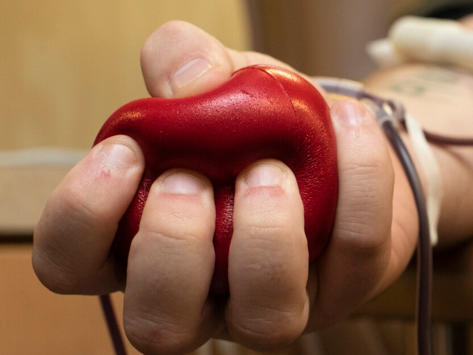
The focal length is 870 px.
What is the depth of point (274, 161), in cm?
23.4
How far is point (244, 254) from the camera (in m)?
0.22
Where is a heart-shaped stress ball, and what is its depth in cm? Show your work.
Pixel: (236, 145)
Opposite edges: (95, 141), (334, 145)
Size in the image = √((334 - 95)² + (145 - 141)²) = 239 px
True size ≈ 6.3 cm
Distance from the camera = focal length · true size / size in the image = 870 · 6.3 / 239 = 22.9 cm
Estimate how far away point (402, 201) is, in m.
0.29
